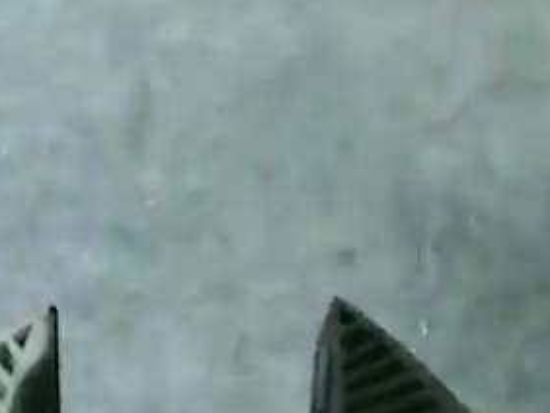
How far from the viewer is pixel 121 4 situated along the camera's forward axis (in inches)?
11.08

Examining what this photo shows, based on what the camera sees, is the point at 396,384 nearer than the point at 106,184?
Yes

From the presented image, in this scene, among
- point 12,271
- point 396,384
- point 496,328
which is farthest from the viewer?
point 12,271

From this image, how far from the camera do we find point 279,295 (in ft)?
0.769

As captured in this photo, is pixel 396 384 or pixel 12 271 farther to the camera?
pixel 12 271

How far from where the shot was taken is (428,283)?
22.5cm

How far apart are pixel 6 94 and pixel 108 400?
0.112m

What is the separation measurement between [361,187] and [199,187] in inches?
1.80

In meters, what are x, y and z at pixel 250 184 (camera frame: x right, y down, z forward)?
(-0.007, -0.006, 0.250)

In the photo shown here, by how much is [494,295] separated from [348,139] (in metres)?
0.059

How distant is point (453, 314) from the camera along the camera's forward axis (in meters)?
0.219

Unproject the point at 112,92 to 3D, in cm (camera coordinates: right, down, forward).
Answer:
(-5.1, -3.6, 27.2)

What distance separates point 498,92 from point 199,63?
0.085 meters

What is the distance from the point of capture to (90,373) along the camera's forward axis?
0.789 ft

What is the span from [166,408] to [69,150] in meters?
0.090

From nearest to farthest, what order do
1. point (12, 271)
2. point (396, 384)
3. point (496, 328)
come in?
point (396, 384), point (496, 328), point (12, 271)

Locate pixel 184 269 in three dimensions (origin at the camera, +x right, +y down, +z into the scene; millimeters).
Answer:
(-25, 18, 244)

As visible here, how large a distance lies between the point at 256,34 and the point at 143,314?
9.1 cm

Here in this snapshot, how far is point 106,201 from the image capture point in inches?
10.28

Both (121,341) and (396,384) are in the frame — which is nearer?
(396,384)

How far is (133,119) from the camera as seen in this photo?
0.871 feet

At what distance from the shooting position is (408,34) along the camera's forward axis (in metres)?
0.260

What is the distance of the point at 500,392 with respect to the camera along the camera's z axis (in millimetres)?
206
